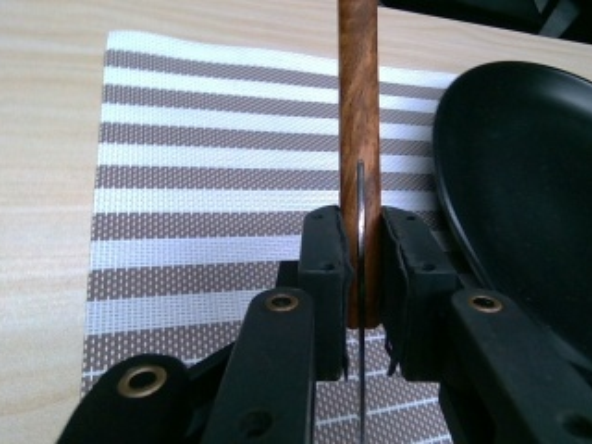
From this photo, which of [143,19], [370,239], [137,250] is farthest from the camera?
[143,19]

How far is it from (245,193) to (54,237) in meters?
0.07

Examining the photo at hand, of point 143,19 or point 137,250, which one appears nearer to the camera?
point 137,250

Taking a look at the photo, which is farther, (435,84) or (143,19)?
(435,84)

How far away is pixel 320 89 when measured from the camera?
219mm

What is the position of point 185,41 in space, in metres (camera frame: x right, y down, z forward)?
(-0.057, -0.094, 0.214)

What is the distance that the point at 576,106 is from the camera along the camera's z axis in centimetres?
23.7

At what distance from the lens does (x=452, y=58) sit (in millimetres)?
270

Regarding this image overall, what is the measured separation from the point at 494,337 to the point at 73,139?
17.0 centimetres

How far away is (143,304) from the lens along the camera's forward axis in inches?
5.55

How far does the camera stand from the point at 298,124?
20.1 cm

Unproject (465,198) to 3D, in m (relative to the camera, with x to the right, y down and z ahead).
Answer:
(0.079, -0.011, 0.180)

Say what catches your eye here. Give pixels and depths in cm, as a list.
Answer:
- black plate [585,230]: 20.2 cm
- brown wooden handle [357,121]: 9.7 cm
- striped placemat [195,185]: 16.9 cm

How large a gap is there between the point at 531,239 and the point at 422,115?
0.300 feet

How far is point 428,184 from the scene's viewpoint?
20.1 centimetres

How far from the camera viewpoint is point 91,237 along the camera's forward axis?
0.15m

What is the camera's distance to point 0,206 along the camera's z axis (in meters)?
0.15

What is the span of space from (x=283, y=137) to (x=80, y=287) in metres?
0.11
